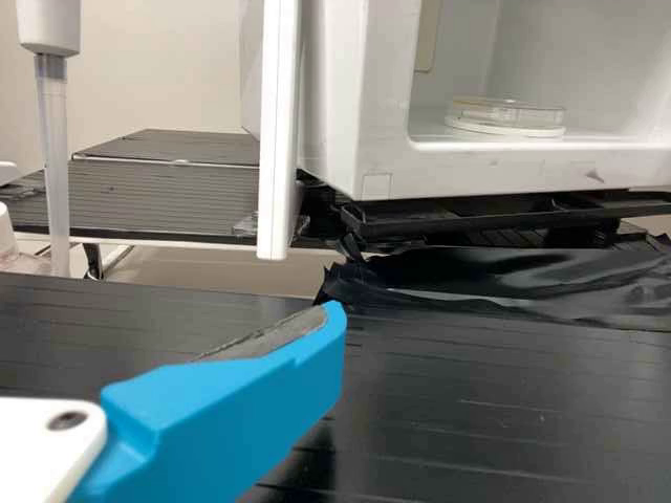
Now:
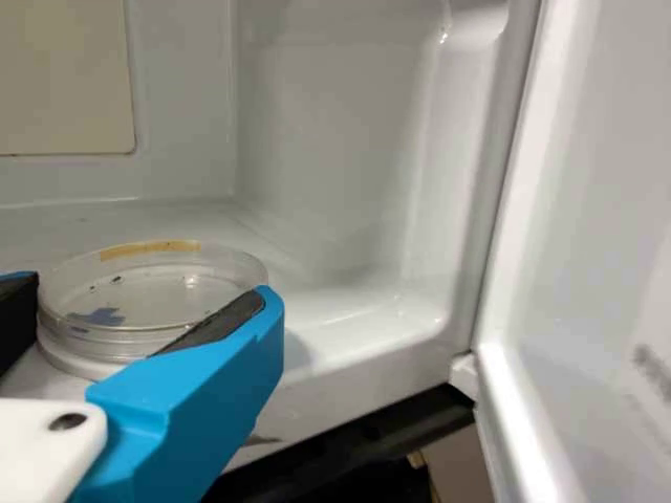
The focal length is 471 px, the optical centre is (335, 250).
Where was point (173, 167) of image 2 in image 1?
[449, 85]
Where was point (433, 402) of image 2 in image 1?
[663, 194]
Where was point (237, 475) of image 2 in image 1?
[568, 196]
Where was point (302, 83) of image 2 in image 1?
[568, 18]
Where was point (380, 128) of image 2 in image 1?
[636, 35]
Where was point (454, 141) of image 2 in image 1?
out of view
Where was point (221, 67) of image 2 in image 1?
[490, 17]
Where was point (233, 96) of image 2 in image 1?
[494, 37]
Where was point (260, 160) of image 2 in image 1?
[516, 77]
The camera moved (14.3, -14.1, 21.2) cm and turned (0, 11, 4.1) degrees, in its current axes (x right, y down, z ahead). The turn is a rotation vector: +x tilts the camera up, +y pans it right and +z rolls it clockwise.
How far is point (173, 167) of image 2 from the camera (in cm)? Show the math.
In image 1: (449, 85)
Lens distortion: small
Corrected for the turn = (449, 85) rotated by (0, -11, -4.1) degrees = (345, 85)
Shift in x = 345 - 173 = 172 px
Pixels from centre = 345 - 335 = 10 px
Depth = (focal length × move right - pixels from centre × move ahead) / shift = (471 × 14.3 - 10 × 21.2) / 172 = (6735.3 - 212) / 172 = 6523.3 / 172 = 37.9 cm
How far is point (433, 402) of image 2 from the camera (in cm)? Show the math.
In image 1: (663, 194)
Lens distortion: small
Corrected for the turn = (663, 194) rotated by (0, -11, -4.1) degrees = (539, 182)
Shift in y = 182 - 402 = -220 px
Pixels from centre = 182 - 250 = -68 px
Depth = (focal length × move down - pixels from centre × move ahead) / shift = (471 × (-14.1) - (-68) × 21.2) / (-220) = (-6641.1 - (-1441.6)) / (-220) = -5199.5 / (-220) = 23.6 cm
